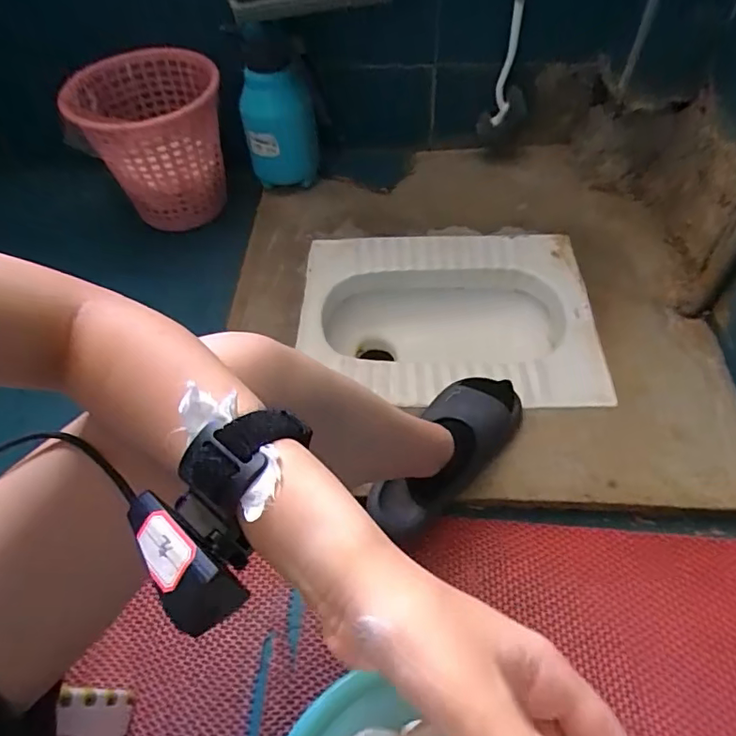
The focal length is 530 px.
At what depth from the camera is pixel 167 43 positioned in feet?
3.466

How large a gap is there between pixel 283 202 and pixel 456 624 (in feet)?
3.421

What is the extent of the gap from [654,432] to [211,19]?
1009 millimetres

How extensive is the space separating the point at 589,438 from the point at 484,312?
314mm

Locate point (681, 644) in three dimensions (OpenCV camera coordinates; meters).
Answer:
(0.375, 0.331, 0.633)

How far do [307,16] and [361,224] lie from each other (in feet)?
1.154

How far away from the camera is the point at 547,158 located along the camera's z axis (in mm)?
1109

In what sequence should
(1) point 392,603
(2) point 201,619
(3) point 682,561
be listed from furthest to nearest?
1. (3) point 682,561
2. (2) point 201,619
3. (1) point 392,603

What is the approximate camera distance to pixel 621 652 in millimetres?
645

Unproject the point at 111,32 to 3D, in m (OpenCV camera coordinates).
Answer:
(-0.533, -0.697, 1.098)

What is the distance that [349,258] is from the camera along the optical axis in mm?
1008

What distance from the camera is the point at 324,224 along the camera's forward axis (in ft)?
3.474

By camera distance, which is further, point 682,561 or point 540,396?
point 540,396

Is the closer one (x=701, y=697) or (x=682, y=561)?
(x=701, y=697)

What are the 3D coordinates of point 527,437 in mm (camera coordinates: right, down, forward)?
(226, 98, 752)

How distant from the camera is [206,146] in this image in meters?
1.014

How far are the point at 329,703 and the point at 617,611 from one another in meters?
0.387

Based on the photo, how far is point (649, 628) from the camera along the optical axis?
0.647 meters

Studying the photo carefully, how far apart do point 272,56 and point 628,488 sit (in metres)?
0.910

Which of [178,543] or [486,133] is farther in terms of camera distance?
[486,133]

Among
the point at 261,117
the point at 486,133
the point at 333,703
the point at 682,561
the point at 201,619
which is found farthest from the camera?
the point at 486,133

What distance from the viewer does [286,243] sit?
1.088 m

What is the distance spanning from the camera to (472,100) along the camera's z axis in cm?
106.9
